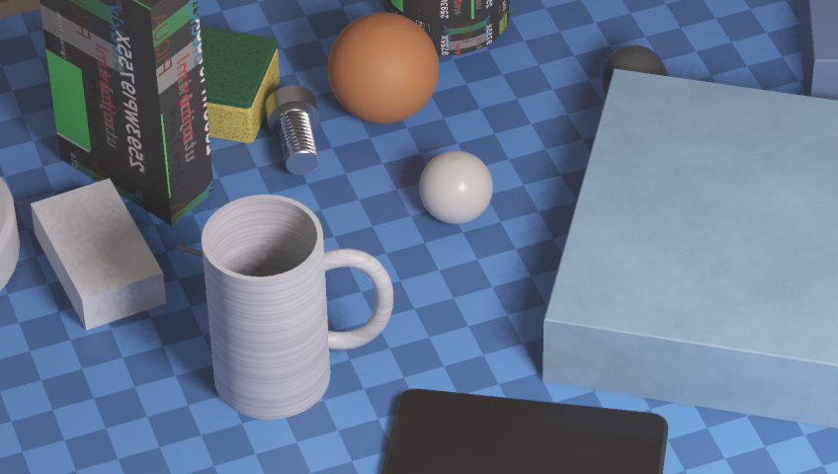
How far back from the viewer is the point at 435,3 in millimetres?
1931

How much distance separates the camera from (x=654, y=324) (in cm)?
173.6

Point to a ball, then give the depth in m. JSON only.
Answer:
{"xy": [382, 67], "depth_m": 1.879}

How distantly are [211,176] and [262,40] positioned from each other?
101mm

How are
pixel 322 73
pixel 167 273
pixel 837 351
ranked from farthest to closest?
pixel 322 73, pixel 167 273, pixel 837 351

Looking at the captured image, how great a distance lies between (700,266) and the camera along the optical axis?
1.767 m

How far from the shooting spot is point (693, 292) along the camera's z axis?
1.752 metres

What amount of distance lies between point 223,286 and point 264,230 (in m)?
0.060

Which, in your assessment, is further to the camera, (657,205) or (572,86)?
(572,86)

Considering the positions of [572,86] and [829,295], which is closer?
[829,295]

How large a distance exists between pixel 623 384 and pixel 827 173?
177mm

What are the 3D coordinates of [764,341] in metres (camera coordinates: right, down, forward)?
(0.187, 0.056, 1.726)

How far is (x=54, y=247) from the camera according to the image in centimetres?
182.2

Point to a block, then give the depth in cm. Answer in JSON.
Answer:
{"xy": [98, 254], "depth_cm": 181.7}

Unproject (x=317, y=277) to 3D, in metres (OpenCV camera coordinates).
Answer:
(-0.054, 0.022, 1.708)

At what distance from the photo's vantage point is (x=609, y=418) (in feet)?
5.729

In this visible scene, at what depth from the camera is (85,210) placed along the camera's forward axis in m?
1.842

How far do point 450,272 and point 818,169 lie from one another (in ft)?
0.718

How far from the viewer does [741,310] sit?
5.716ft
